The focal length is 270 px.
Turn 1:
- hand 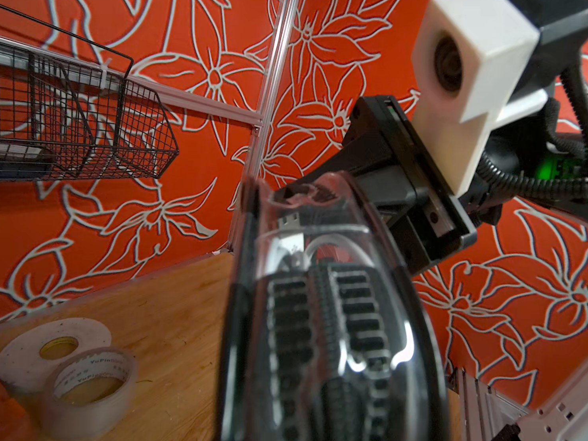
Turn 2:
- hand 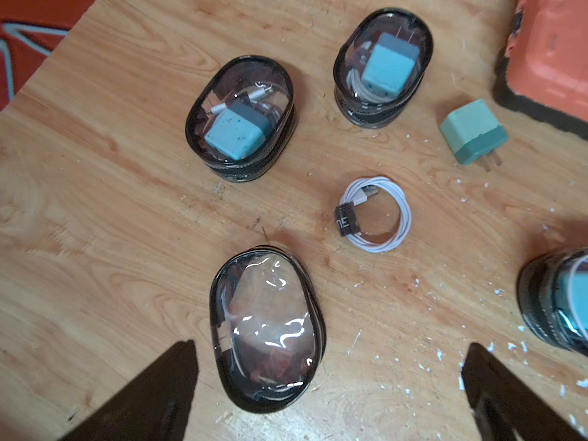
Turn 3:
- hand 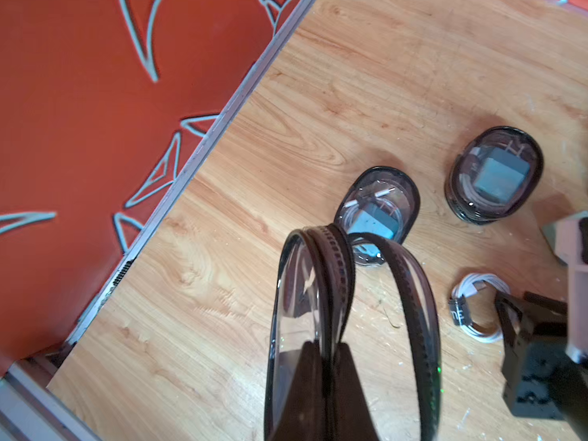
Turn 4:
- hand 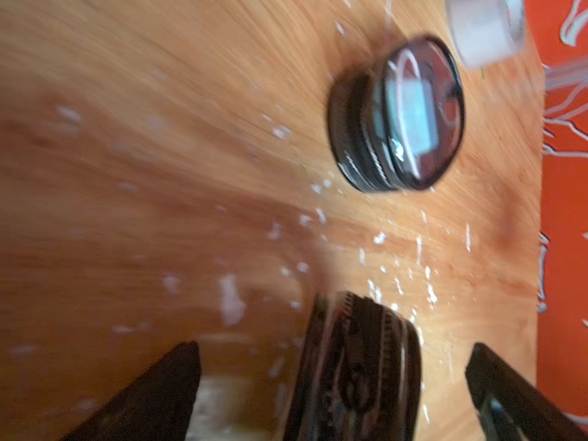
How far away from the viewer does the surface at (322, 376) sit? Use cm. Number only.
7.9
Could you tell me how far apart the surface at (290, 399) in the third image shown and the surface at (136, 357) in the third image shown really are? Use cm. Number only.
36.7
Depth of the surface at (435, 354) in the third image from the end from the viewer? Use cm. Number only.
21.3
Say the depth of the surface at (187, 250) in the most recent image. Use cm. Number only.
10.7
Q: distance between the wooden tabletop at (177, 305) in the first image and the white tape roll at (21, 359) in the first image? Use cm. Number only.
22.1
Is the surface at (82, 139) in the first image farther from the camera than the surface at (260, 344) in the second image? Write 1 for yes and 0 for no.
1
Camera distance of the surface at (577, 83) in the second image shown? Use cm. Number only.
18.5
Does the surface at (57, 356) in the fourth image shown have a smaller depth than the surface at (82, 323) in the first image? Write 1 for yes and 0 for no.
1
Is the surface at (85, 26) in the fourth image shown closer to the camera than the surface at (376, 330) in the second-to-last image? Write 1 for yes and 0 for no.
1
